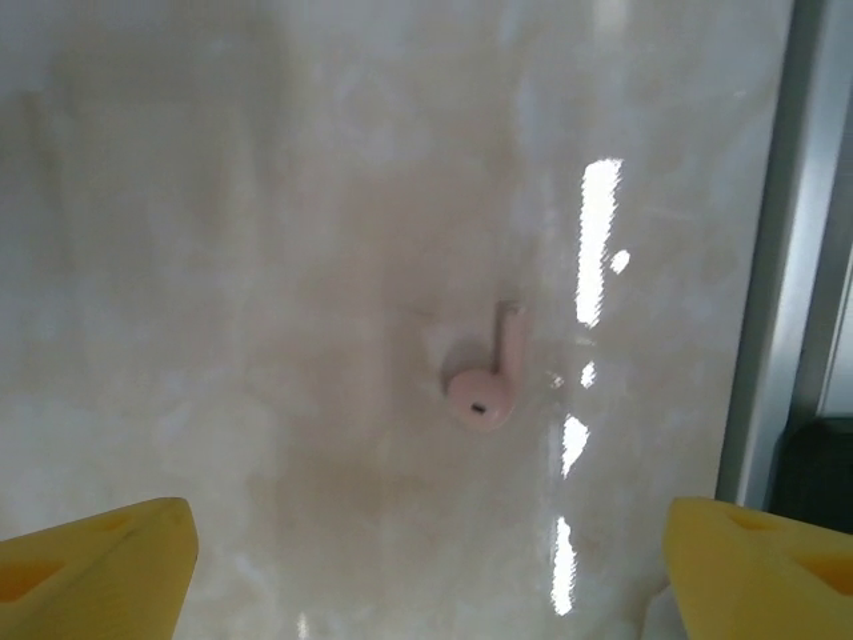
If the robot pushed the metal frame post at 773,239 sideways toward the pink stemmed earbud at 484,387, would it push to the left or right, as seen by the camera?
left
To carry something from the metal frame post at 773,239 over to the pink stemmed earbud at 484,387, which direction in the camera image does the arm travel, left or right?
left
